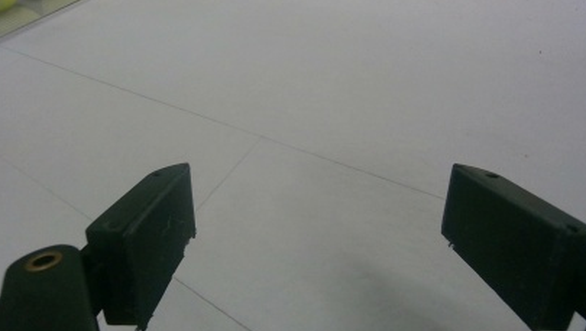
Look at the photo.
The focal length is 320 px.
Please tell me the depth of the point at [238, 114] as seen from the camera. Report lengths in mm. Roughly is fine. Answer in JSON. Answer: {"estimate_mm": 212}
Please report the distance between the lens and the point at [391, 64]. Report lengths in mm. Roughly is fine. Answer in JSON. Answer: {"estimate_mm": 231}
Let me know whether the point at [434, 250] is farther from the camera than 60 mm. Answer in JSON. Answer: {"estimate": true}
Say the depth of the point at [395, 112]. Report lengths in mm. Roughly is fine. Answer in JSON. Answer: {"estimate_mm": 196}
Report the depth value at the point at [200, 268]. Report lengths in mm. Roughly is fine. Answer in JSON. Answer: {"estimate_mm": 142}
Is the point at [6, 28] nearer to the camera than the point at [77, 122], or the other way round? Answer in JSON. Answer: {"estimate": "point at [77, 122]"}
